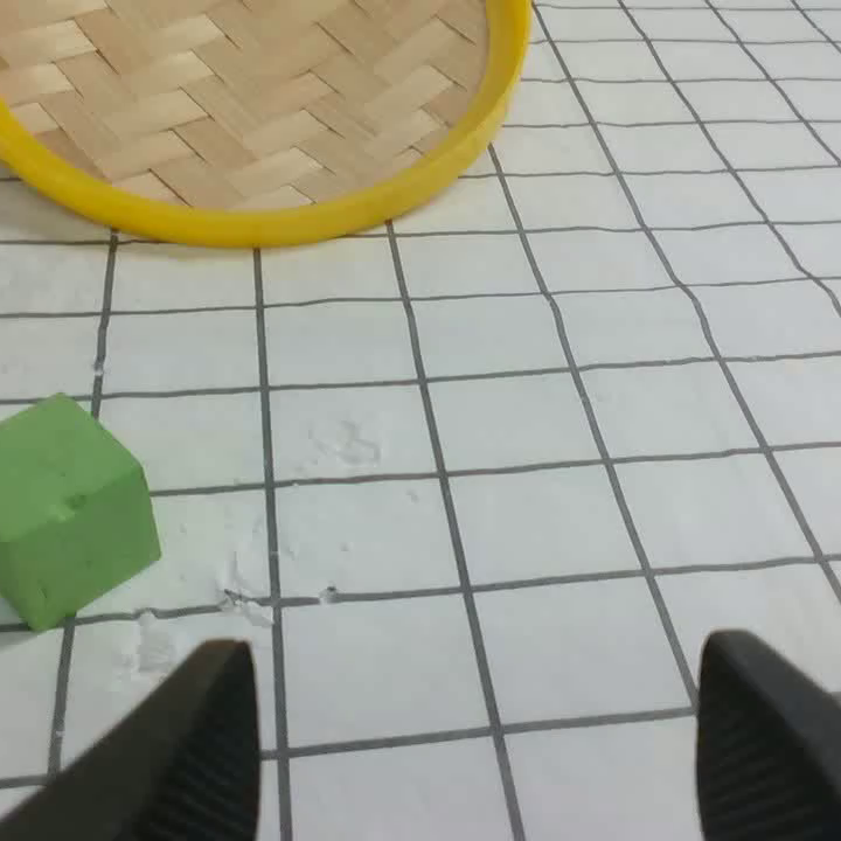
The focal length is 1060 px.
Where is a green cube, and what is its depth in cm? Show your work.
Pixel: (47, 505)
Opposite edges: (4, 418), (101, 596)
Size in the image = sqrt((101 - 4)**2 + (596 - 418)**2) = 203 px
Actual size ~ 4.6 cm
Distance from the camera = focal length * actual size / size in the image = 1060 * 4.6 / 203 = 24.0 cm
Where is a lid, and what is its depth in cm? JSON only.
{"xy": [223, 104], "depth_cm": 39.4}
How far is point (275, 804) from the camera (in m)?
0.22
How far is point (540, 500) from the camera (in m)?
0.28
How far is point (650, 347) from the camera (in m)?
0.33
